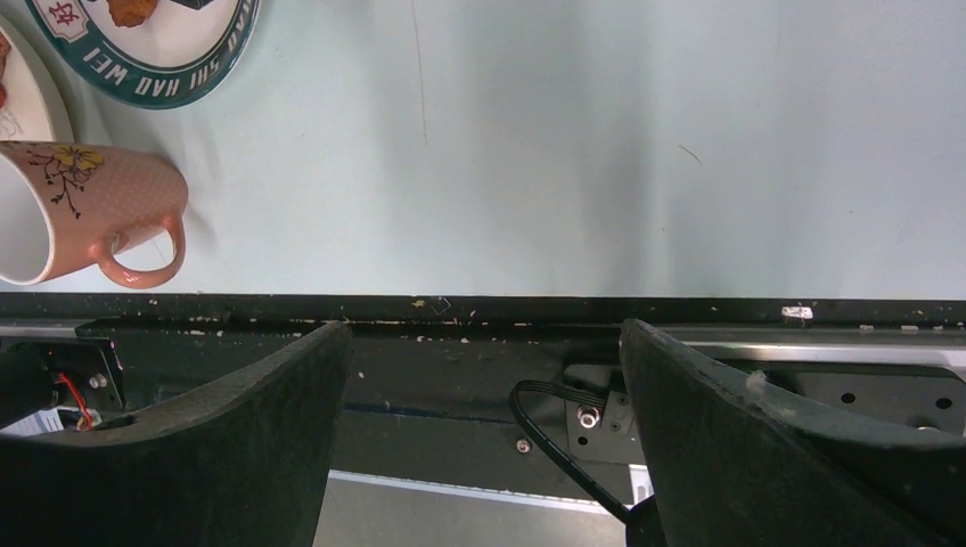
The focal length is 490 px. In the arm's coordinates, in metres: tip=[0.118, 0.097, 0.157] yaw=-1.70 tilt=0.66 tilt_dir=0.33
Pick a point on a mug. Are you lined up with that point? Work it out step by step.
Mug: at (91, 198)
Spot straight below the gripper: (571, 232)
Gap right in the image ≈ -0.268 m
Gap up in the image ≈ 0.019 m
Image right, in the arm's axes = (cos(yaw), sin(yaw)) = (cos(-1.70), sin(-1.70)) = (-0.129, -0.992)
Image up, in the arm's axes = (-sin(yaw), cos(yaw)) = (0.992, -0.129)
Move = gap right × image right + gap up × image up = -0.268 × (-0.129, -0.992) + 0.019 × (0.992, -0.129) = (0.053, 0.263) m
New position = tip + move = (0.118, 0.097) + (0.053, 0.263) = (0.171, 0.360) m
Distance to move = √(0.053² + 0.263²) = 0.268 m
Lined up (within 0.02 m)? 0.268 ≥ 0.02, so no
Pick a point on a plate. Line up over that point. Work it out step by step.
Plate: at (158, 63)
Spot straight below the gripper: (571, 232)
Gap right in the image ≈ -0.276 m
Gap up in the image ≈ 0.099 m
Image right, in the arm's axes = (cos(yaw), sin(yaw)) = (cos(-1.70), sin(-1.70)) = (-0.129, -0.992)
Image up, in the arm's axes = (-sin(yaw), cos(yaw)) = (0.992, -0.129)
Move = gap right × image right + gap up × image up = -0.276 × (-0.129, -0.992) + 0.099 × (0.992, -0.129) = (0.134, 0.261) m
New position = tip + move = (0.118, 0.097) + (0.134, 0.261) = (0.252, 0.358) m
Distance to move = √(0.134² + 0.261²) = 0.293 m
Lined up before the move (within 0.02 m)? 0.293 ≥ 0.02, so no
